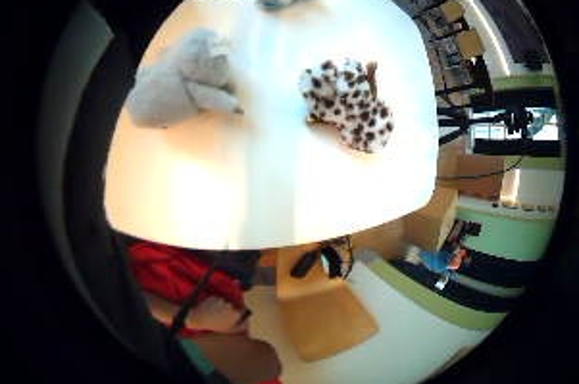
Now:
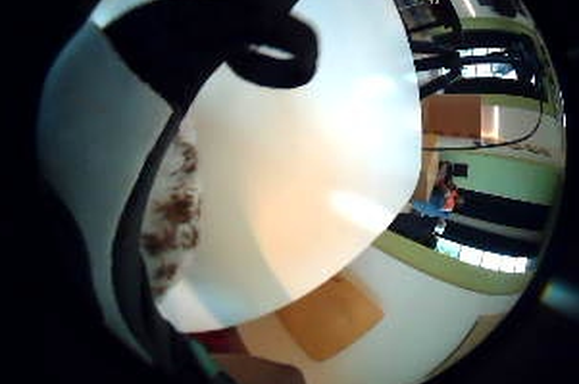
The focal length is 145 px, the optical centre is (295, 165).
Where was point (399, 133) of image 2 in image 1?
[416, 156]
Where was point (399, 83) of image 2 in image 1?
[420, 133]
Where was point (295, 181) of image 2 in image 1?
[381, 153]
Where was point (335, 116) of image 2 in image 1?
[394, 138]
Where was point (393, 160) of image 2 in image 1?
[412, 168]
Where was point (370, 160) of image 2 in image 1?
[402, 161]
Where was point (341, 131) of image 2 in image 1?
[395, 144]
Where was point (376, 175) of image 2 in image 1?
[404, 169]
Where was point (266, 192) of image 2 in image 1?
[374, 153]
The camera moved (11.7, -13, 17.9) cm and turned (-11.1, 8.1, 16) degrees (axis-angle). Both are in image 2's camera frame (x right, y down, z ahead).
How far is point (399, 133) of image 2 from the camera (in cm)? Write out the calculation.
In image 1: (416, 156)
Lens distortion: too large to triangulate
Estimated depth ≈ 16.8 cm
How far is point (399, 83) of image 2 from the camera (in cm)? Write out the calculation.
In image 1: (420, 133)
Lens distortion: too large to triangulate
Estimated depth ≈ 15.7 cm
